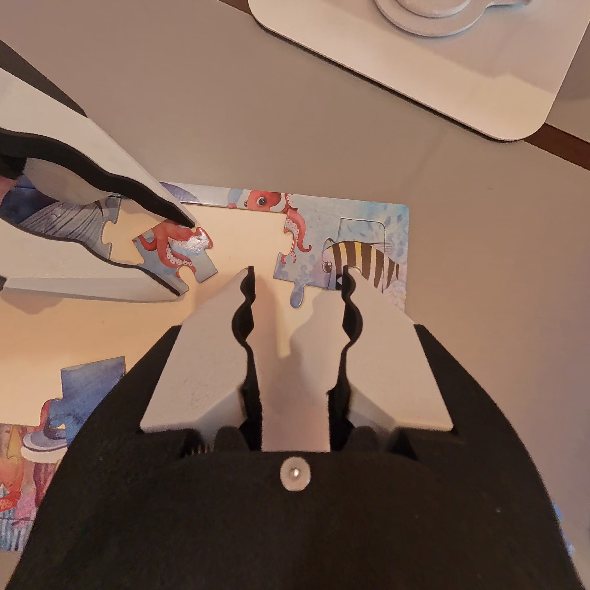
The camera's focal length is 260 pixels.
**Question:** Report the depth value at the point at 46,392. Answer in centimetres. Format: JSON
**Answer:** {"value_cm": 15.3}

**Question:** I'd like to know the distance between the point at 446,313 and the point at 46,392. Answer in centimetres. Format: JSON
**Answer:** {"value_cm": 24.2}

**Question:** What's the camera depth reading for the point at 60,409? Answer in centimetres. Format: JSON
**Answer:** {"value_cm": 15.2}

**Question:** How far do you reckon the point at 60,409 is from the point at 542,8? Answer in centimetres. Format: JSON
**Answer:** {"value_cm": 41.7}

**Question:** quick q: the point at 542,8 under 40cm from the cam? Format: JSON
**Answer:** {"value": true}

